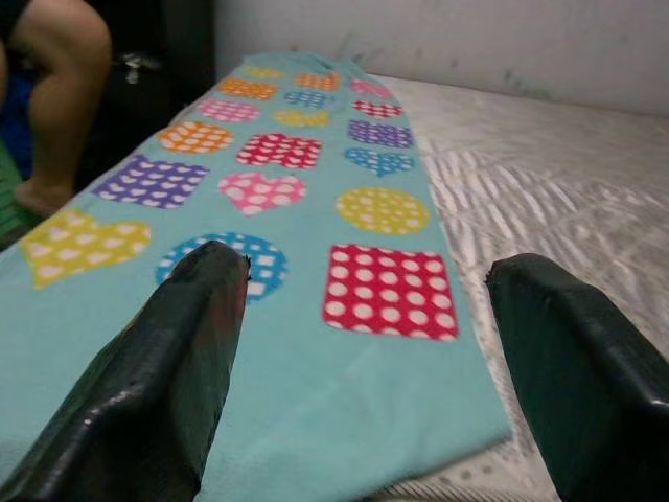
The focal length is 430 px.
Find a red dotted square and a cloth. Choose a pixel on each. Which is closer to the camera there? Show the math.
Red dotted square: pixel (384, 292), depth ≈ 45.7 cm
Cloth: pixel (291, 166), depth ≈ 69.6 cm
Depths: 45.7 < 69.6
Closer to the camera: red dotted square
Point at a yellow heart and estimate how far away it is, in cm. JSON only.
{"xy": [68, 246], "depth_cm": 45.6}
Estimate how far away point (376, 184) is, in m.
0.679
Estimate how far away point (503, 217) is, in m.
0.646
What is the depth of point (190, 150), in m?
0.705
